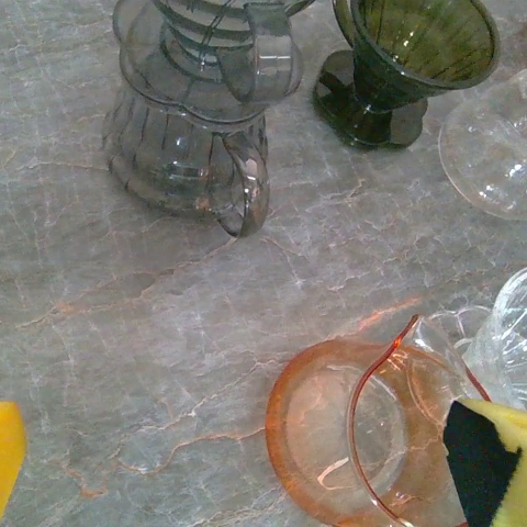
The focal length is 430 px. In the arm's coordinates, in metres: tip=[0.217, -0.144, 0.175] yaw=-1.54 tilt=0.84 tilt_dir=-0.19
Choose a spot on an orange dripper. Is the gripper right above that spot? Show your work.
Orange dripper: at (318, 461)
Going straight down, the gripper lands at: (165, 426)
Gap right in the image: about 0.090 m
Gap up in the image: about -0.020 m
Image right, in the arm's axes = (cos(yaw), sin(yaw)) = (cos(-1.54), sin(-1.54)) = (0.031, -1.000)
Image up, in the arm's axes = (-sin(yaw), cos(yaw)) = (1.000, 0.031)
Move = gap right * image right + gap up * image up = 0.090 * (0.031, -1.000) + (-0.020) * (1.000, 0.031) = (-0.017, -0.091) m
Goal = tip + move = (0.217, -0.144) + (-0.017, -0.091) = (0.200, -0.235) m
Length of the move = sqrt((-0.017)^2 + (-0.091)^2) = 0.093 m
Lined up (within 0.02 m)? 0.093 >= 0.02, so no
